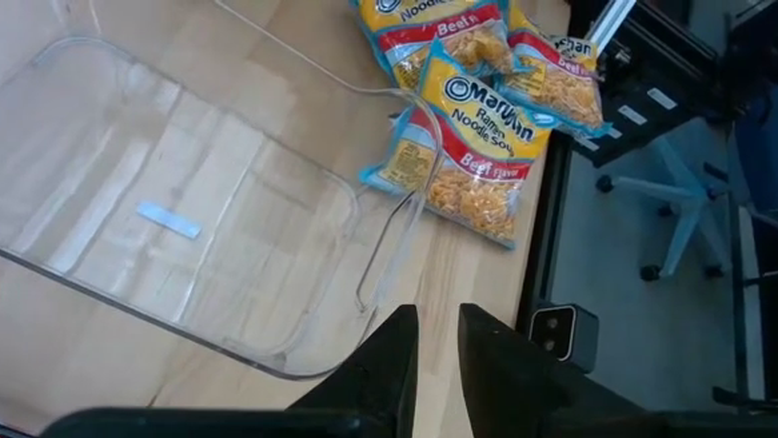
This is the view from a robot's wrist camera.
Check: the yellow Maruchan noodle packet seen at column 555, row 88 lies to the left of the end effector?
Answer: no
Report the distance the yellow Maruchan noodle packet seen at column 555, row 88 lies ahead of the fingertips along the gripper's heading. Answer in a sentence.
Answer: In the gripper's forward direction, the gap from the tips to the yellow Maruchan noodle packet seen at column 555, row 88 measures 342mm.
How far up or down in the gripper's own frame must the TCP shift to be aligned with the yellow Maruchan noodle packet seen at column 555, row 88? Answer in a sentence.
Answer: The gripper's vertical error to the yellow Maruchan noodle packet seen at column 555, row 88, expressed in its own frame, is 55mm up.
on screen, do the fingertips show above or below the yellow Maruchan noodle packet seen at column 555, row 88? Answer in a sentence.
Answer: In the picture, the fingertips are below the yellow Maruchan noodle packet seen at column 555, row 88.
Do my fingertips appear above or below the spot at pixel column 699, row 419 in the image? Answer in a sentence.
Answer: The fingertips appear above the spot at pixel column 699, row 419 in the image.
